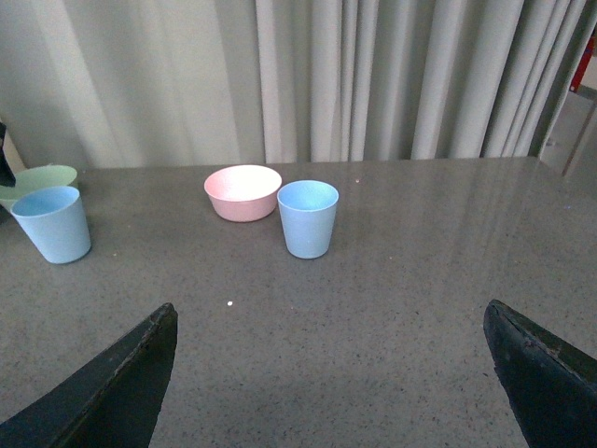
Q1. how far r the fingers from the cup at [308, 203]
A1. 40.8 centimetres.

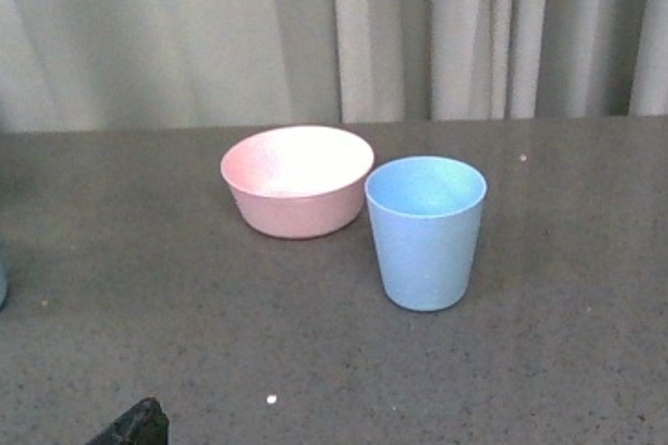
Q2. how far r the fingers from the cup at [426, 201]
A2. 40.8 centimetres.

